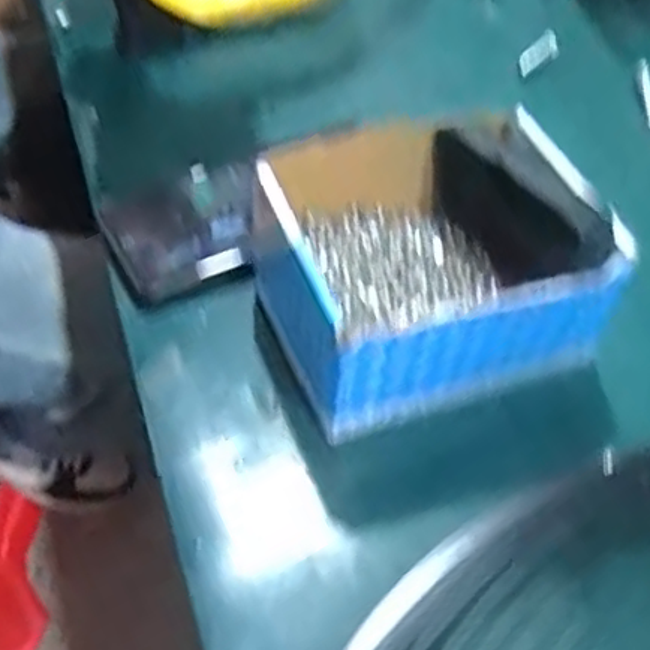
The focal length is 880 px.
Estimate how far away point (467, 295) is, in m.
0.36
